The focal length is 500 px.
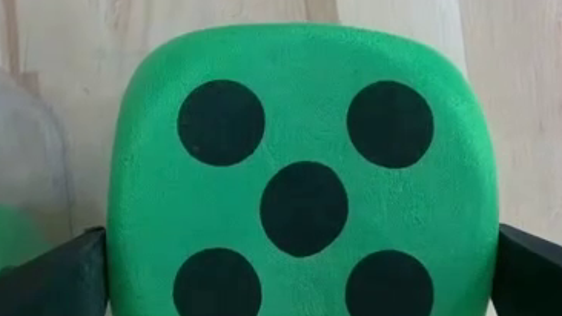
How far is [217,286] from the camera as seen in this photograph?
9.4 centimetres

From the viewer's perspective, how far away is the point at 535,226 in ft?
0.58

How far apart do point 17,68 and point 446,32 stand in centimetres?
15.4

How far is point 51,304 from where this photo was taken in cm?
7.9

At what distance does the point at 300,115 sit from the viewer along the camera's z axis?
0.10 m

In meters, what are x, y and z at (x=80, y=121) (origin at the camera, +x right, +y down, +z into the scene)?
(-0.071, -0.013, 0.174)

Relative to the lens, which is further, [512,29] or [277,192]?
[512,29]

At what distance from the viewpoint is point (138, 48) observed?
0.584ft

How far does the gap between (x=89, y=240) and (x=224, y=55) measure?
0.147 ft

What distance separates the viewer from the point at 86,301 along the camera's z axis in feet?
0.30

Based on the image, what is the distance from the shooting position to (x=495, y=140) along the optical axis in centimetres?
18.1

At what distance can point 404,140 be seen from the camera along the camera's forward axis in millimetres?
98

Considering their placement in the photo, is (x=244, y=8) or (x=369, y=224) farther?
(x=244, y=8)

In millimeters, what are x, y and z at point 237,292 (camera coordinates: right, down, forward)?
(-8, 25, 94)

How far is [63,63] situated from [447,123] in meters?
0.14

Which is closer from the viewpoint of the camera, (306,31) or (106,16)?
(306,31)

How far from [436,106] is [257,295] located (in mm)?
50

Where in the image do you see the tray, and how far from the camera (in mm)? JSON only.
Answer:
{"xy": [5, 143], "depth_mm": 172}
